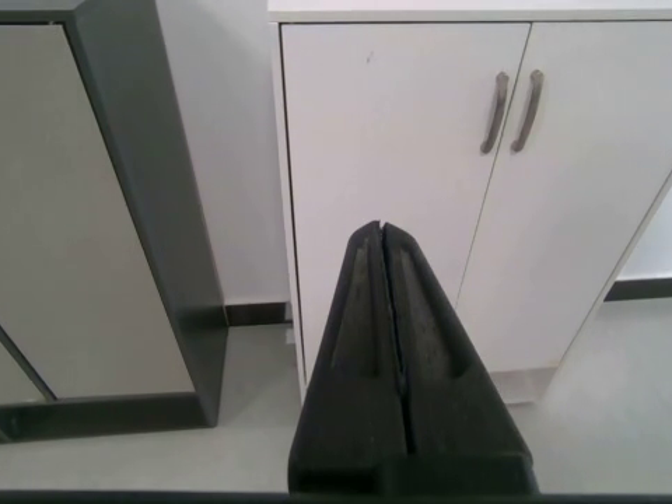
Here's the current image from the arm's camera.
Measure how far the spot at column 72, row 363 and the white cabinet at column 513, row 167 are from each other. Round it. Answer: About 80 cm
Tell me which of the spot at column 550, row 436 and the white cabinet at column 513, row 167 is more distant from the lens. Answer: The spot at column 550, row 436
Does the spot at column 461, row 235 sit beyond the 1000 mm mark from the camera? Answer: Nope
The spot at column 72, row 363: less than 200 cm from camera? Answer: Yep
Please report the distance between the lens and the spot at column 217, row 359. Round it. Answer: About 108 cm
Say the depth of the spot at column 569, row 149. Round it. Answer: About 61 cm
